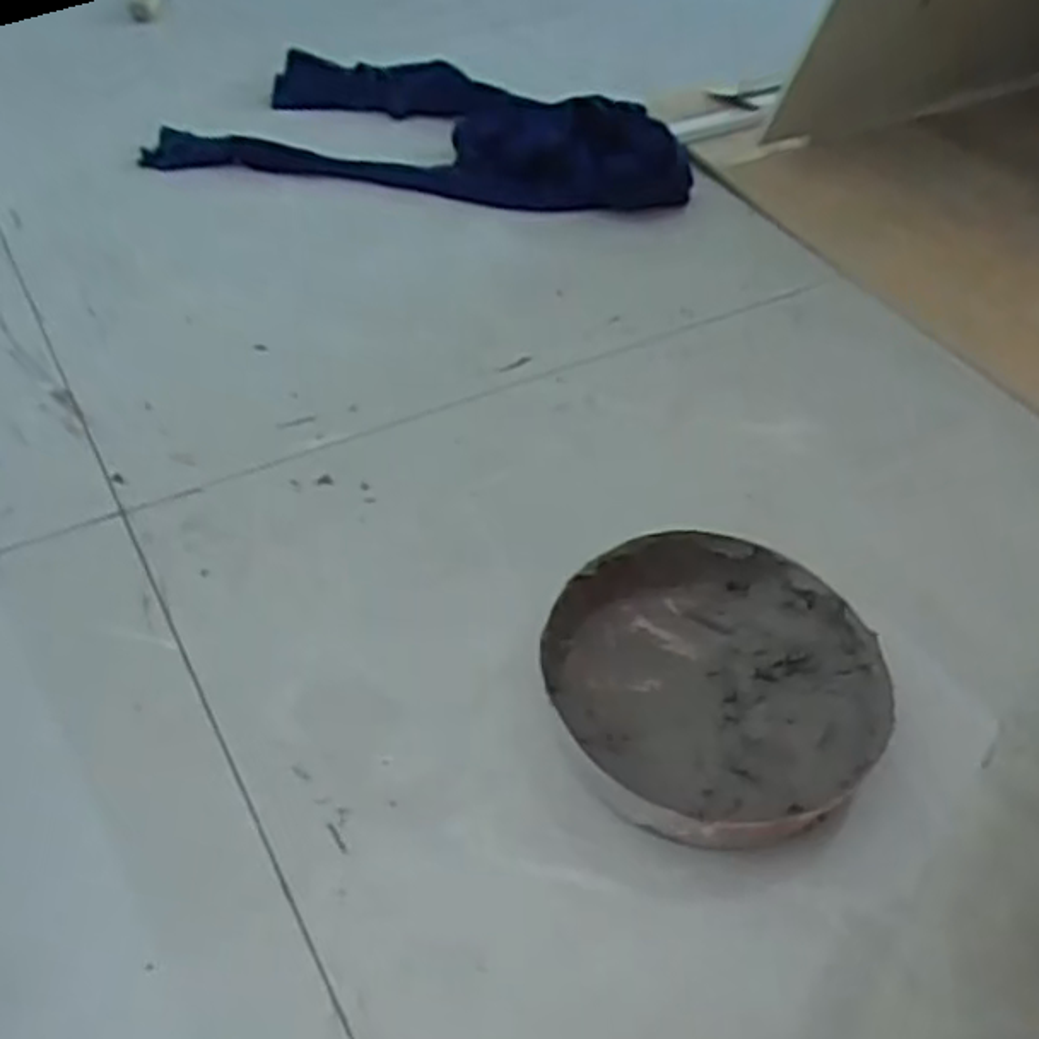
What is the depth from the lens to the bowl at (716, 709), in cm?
50.6
